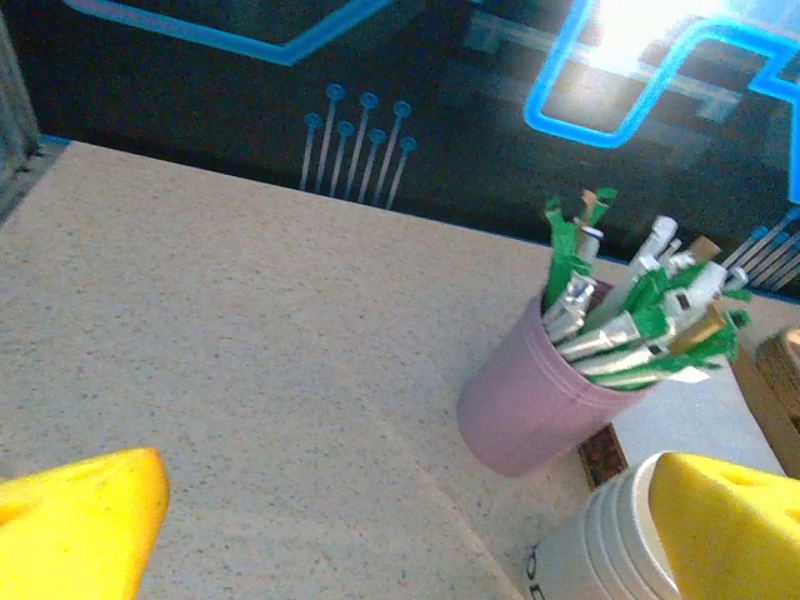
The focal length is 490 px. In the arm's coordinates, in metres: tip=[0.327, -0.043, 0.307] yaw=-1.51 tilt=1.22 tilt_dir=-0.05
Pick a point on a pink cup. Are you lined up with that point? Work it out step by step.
Pink cup: pixel (529, 406)
Spot straight below the gripper: below the image
Offset right in the image: about 0.150 m
Offset up in the image: about 0.145 m
Image right, in the arm's axes = (cos(yaw), sin(yaw)) = (cos(-1.51), sin(-1.51)) = (0.061, -0.998)
Image up, in the arm's axes = (-sin(yaw), cos(yaw)) = (0.998, 0.061)
Move = offset right * image right + offset up * image up = 0.150 * (0.061, -0.998) + 0.145 * (0.998, 0.061) = (0.154, -0.141) m
Target = tip + move = (0.327, -0.043) + (0.154, -0.141) = (0.481, -0.184) m
Length of the move = sqrt(0.154^2 + (-0.141)^2) = 0.209 m
Lined up (within 0.02 m)? 0.209 >= 0.02, so no
